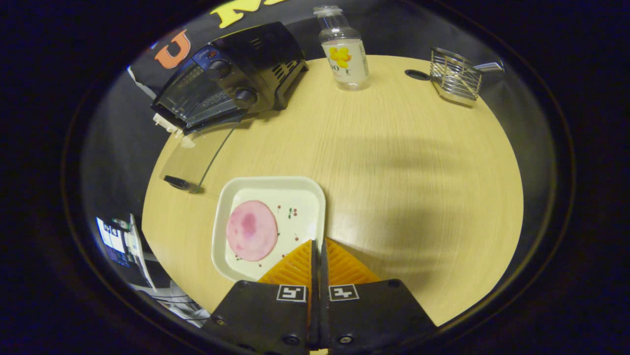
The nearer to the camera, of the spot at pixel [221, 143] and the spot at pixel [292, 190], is the spot at pixel [292, 190].
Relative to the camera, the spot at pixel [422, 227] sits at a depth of 11.9 cm.
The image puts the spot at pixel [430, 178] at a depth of 13.2 cm.
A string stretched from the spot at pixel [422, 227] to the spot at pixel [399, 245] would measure 3.0 cm.
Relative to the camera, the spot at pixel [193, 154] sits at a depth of 30.5 cm.
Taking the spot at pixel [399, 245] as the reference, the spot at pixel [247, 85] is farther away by 5.1 cm.
